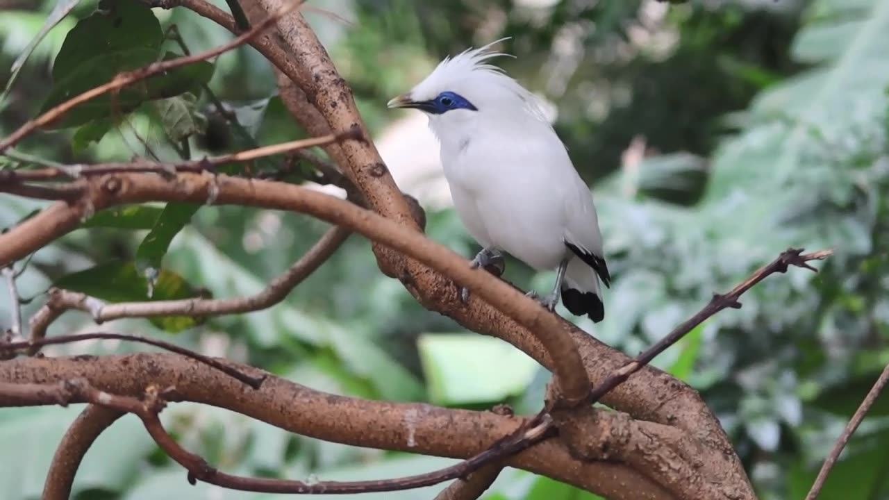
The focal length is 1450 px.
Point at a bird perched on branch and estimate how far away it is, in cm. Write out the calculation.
Pixel: (514, 176)
Endpoints: (442, 62), (599, 320)
Apparent size = √((599 − 442)² + (320 − 62)²) = 302 px
Real size ≈ 20.0 cm
Distance from the camera = focal length × real size / apparent size = 1450 × 20.0 / 302 = 96.0 cm
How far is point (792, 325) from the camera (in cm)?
131.7
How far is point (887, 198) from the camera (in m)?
1.284
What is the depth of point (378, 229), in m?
0.636
